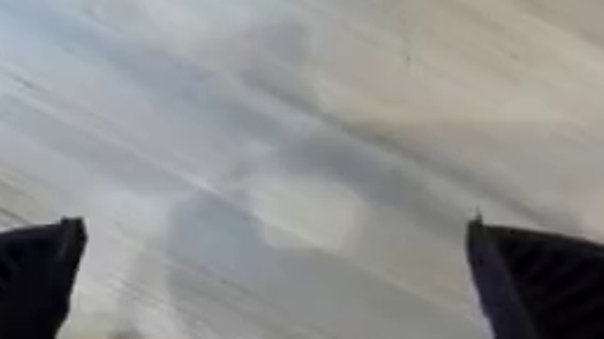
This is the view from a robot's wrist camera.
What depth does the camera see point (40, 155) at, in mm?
About 411 millimetres
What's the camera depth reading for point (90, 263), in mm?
About 416 millimetres
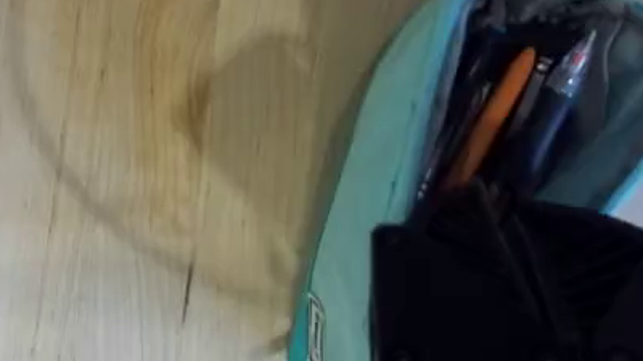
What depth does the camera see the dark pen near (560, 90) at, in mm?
About 243 millimetres
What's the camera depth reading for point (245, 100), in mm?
About 277 millimetres
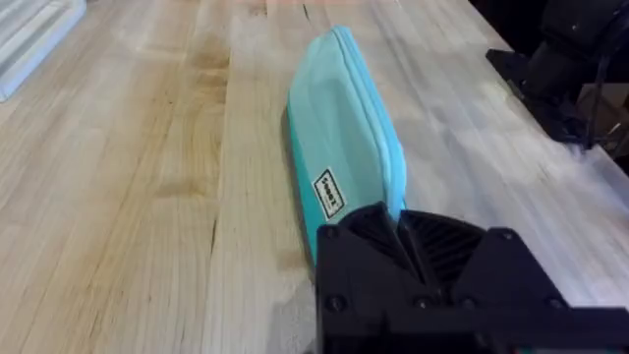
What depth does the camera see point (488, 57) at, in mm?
About 546 millimetres
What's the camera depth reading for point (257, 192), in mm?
About 289 millimetres
